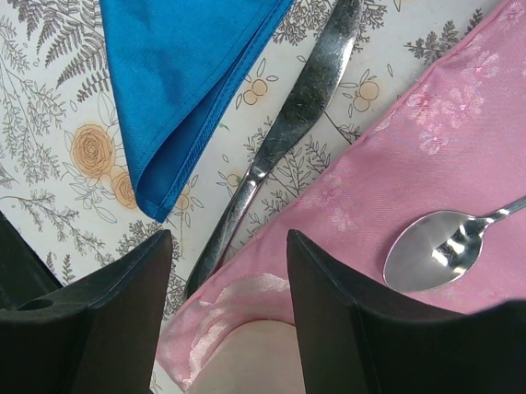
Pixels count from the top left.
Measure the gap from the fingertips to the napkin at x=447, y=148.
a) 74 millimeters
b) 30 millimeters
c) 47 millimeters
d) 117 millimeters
d) 117 millimeters
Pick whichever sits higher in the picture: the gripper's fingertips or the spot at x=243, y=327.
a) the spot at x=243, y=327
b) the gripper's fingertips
b) the gripper's fingertips
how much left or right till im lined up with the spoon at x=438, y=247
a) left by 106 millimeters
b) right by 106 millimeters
b) right by 106 millimeters
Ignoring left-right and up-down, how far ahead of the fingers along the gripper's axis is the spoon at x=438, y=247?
14 millimeters.
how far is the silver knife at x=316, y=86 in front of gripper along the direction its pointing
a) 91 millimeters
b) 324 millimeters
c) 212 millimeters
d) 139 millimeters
a) 91 millimeters
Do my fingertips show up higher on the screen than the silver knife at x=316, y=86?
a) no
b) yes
a) no
